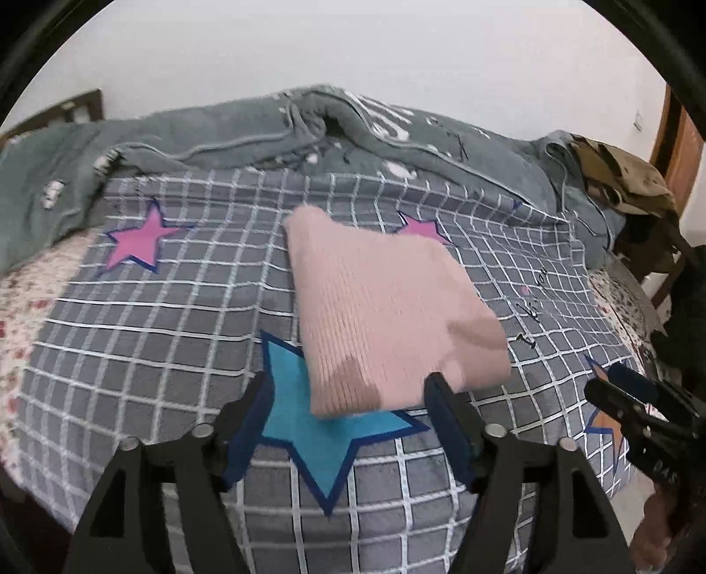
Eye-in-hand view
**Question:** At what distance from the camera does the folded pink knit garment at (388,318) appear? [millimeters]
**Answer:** 234

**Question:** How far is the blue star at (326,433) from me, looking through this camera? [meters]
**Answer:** 0.203

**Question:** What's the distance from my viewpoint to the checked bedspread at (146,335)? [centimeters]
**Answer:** 22.7

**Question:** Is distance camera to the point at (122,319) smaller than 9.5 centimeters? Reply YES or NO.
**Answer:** NO

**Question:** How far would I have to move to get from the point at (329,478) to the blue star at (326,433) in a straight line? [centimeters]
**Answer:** 3.9

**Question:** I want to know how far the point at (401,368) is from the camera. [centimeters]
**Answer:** 20.4

